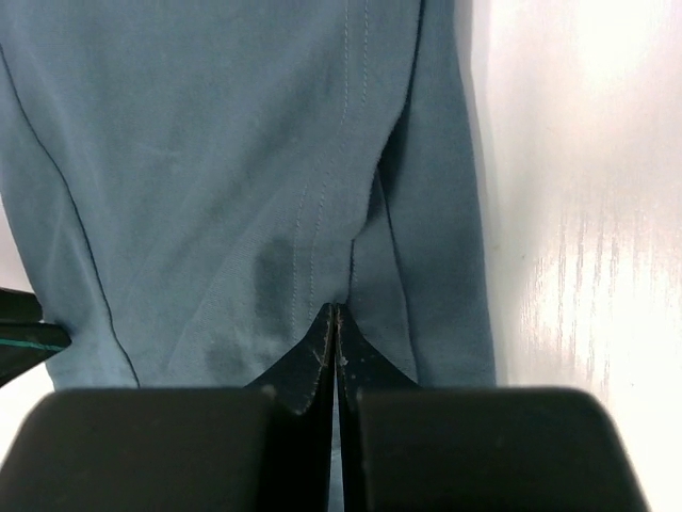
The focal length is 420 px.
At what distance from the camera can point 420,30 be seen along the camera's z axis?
0.410 feet

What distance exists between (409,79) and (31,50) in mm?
170

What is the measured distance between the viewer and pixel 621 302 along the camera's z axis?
12.5 cm

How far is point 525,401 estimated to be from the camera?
0.034 metres

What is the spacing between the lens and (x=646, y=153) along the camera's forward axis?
11.7 cm

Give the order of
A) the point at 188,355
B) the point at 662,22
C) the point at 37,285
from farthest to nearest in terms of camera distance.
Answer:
the point at 37,285, the point at 188,355, the point at 662,22

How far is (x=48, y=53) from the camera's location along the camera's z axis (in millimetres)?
177

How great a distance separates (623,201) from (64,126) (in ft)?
0.720

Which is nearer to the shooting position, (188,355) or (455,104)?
(455,104)

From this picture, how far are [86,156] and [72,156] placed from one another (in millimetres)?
10

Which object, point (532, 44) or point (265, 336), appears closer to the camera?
point (532, 44)

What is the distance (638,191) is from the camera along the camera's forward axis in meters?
0.119

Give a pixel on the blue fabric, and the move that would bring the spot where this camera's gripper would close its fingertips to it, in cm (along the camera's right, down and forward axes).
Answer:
[213,160], offset (-4.5, -5.7, 0.7)

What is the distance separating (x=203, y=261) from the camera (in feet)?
0.556

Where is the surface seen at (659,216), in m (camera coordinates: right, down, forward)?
(0.092, -0.012, 0.118)

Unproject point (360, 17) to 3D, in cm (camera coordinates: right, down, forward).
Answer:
(0.7, -7.3, 12.6)

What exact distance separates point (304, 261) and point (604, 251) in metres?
0.096

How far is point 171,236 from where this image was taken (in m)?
0.172
